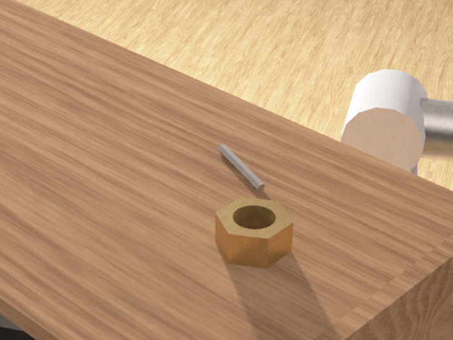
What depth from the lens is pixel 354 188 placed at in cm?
55.4

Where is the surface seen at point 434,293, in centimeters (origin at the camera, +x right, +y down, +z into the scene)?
(9.8, 5.8, 50.4)

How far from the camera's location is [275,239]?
0.490 meters

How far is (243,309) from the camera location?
0.468 meters

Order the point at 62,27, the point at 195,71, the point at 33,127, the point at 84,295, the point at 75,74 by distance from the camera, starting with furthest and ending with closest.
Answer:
the point at 195,71 > the point at 62,27 > the point at 75,74 > the point at 33,127 > the point at 84,295

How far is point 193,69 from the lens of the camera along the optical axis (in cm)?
363.2

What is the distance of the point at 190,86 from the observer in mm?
652

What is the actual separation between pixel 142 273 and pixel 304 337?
84 mm

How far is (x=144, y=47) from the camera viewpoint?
12.407 feet

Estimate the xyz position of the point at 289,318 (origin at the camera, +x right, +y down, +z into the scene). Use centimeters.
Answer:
(2.7, 6.4, 46.3)

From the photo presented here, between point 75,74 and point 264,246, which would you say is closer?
point 264,246

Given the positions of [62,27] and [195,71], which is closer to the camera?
[62,27]

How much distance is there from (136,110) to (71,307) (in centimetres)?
18.5

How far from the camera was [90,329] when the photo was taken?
1.491 ft

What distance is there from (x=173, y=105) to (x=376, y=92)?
1.334 ft

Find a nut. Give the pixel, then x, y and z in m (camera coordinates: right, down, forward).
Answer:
(253, 241), at (0.012, 0.033, 0.487)

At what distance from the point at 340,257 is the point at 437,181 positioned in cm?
259.3

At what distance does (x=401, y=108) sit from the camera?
3.194 feet
